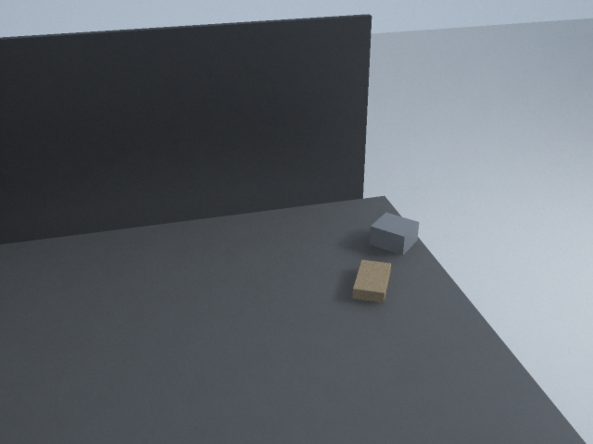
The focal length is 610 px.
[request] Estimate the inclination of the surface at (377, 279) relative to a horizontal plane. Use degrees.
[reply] Approximately 0°.
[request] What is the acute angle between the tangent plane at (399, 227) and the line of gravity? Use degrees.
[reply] Approximately 90°.
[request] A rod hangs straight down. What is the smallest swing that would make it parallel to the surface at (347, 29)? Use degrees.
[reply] Approximately 0°.
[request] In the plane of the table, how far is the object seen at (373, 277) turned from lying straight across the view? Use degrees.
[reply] Approximately 76°.
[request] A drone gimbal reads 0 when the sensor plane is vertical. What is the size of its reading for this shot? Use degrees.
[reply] Approximately 30°.
